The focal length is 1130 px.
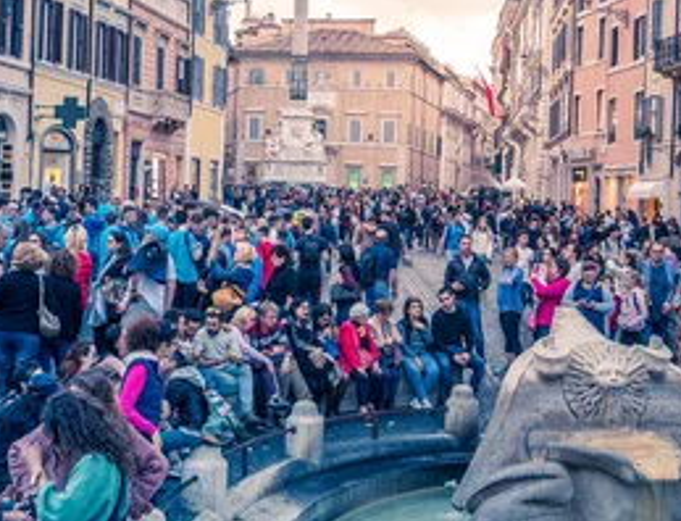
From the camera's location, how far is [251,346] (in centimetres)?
1207

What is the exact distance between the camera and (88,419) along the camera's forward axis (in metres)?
5.34

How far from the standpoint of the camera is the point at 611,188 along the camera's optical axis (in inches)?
1655

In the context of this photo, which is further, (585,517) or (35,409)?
(585,517)

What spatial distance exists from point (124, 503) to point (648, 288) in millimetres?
11570

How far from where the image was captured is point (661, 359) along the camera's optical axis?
980cm

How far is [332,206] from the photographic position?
31.6 metres

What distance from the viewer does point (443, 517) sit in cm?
1038

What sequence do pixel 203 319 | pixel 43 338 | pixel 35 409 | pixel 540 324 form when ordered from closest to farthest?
pixel 35 409, pixel 43 338, pixel 203 319, pixel 540 324

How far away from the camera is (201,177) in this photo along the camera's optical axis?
1840 inches

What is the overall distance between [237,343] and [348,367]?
1471 millimetres

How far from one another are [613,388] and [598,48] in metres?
36.8

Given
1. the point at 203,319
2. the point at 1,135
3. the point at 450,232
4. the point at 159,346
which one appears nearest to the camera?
the point at 159,346

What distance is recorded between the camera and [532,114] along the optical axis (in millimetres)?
68953

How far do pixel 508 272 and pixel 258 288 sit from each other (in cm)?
369

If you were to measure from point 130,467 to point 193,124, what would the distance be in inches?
1586

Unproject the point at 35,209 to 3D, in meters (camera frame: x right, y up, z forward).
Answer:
(-4.68, 0.82, 17.87)

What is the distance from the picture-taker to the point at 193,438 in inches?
399

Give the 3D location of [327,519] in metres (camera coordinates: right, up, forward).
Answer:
(-0.09, -2.19, 9.91)

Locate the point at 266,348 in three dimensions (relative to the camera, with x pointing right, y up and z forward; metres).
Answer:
(-0.79, -0.95, 12.67)

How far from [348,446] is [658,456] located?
3286mm

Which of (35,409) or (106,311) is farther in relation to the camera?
(106,311)

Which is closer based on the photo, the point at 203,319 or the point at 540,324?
the point at 203,319
